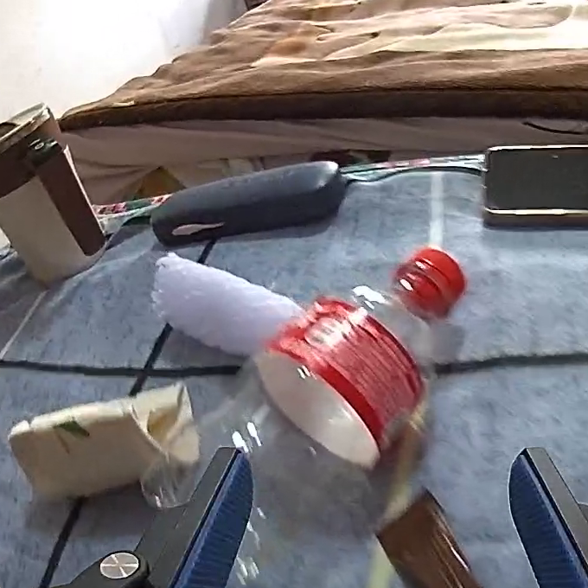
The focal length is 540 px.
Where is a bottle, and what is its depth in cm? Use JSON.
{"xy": [313, 412], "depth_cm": 17.3}
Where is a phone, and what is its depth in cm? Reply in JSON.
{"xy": [534, 185], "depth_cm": 30.9}
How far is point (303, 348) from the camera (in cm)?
18.4
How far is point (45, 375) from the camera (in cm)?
30.1
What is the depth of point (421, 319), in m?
0.226
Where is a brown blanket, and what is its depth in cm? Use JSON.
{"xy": [559, 41], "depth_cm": 70.9}
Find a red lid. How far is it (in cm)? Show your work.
Location: (429, 279)
Edges: (404, 261), (456, 299)
Size in pixels = √((456 − 404)² + (299 − 261)²) = 64 px
Physical size ≈ 2.9 cm
Depth = focal length × physical size ÷ size in pixels = 540 × 2.9 ÷ 64 = 24.5 cm
